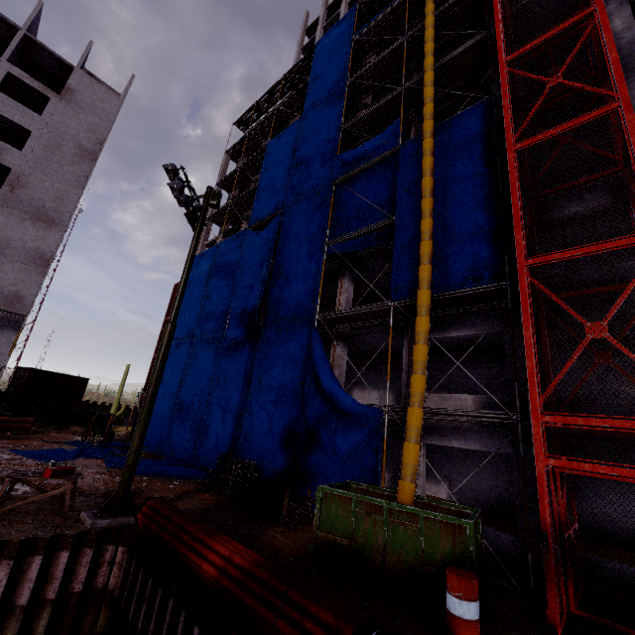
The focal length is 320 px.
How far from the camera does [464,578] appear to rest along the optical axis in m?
5.61

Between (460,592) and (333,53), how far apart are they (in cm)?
2932

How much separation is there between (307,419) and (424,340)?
20.1 ft

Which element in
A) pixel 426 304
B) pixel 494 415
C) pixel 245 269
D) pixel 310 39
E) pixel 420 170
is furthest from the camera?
pixel 310 39

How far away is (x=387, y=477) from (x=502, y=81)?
56.9ft

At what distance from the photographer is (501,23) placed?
12.5 meters

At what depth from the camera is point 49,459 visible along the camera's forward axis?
15.2 metres

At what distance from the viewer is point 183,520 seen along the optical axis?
7.25m

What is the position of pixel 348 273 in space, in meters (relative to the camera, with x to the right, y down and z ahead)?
(1.68, -2.37, 17.08)

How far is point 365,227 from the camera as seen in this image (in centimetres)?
1480

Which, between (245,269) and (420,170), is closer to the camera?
(420,170)

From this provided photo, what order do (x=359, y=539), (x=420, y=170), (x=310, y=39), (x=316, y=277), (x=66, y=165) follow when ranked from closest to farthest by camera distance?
(x=359, y=539) < (x=420, y=170) < (x=316, y=277) < (x=66, y=165) < (x=310, y=39)

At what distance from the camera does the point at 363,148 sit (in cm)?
1650

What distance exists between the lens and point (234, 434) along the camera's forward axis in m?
16.2

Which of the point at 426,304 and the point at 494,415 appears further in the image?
the point at 426,304

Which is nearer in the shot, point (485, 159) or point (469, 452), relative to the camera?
point (485, 159)

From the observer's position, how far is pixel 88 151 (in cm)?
3005

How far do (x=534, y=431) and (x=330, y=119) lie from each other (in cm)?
2013

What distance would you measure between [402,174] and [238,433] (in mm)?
14652

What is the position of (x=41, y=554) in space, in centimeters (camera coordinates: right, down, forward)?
(-616, 528, 708)

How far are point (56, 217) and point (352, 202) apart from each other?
26.9 metres

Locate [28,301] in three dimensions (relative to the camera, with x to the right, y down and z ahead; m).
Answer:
(-23.19, -1.31, 25.45)

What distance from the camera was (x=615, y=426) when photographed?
637 cm
